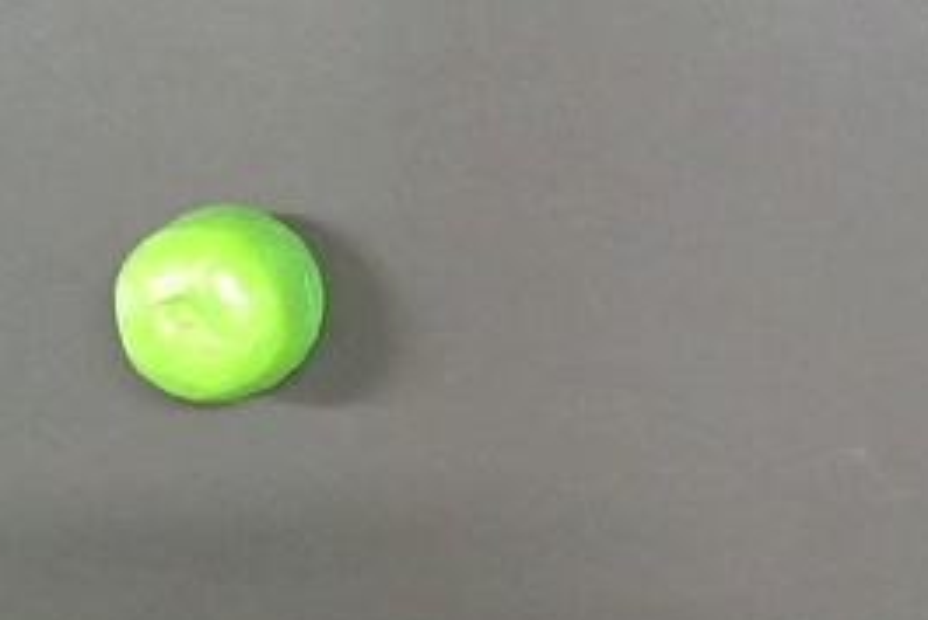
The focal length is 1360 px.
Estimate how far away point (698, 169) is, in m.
0.554
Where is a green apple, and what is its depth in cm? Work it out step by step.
Pixel: (222, 299)
Edge pixels: (128, 352), (313, 260)
Size in the image = √((313 − 128)² + (352 − 260)²) = 207 px
Actual size ≈ 7.9 cm
Depth = focal length × actual size / size in the image = 1360 × 7.9 / 207 = 51.9 cm
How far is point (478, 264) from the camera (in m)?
0.565
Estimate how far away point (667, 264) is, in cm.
56.2
